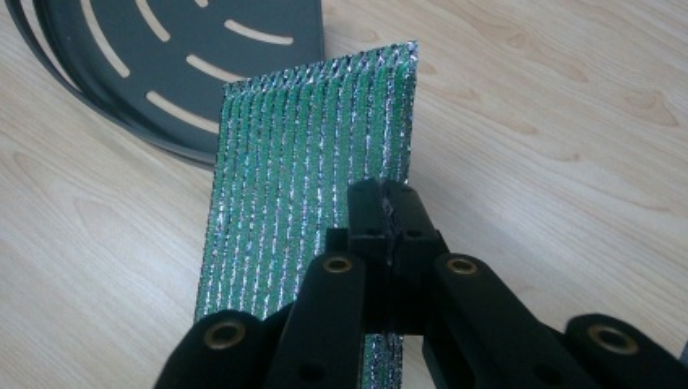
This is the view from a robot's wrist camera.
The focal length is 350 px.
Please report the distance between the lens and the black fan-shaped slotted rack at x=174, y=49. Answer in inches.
About 10.4 in
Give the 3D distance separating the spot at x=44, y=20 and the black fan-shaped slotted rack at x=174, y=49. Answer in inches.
About 3.9 in
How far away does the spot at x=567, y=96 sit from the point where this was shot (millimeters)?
About 255 mm
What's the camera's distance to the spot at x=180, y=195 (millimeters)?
About 240 mm
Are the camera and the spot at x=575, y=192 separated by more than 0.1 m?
Yes
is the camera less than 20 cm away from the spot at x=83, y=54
No
